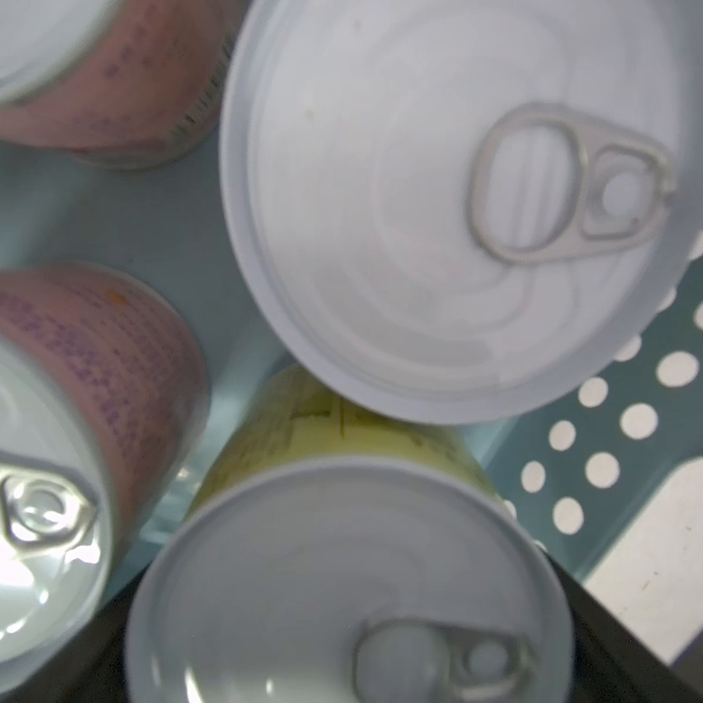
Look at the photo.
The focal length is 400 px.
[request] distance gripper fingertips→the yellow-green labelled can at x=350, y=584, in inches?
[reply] 1.5
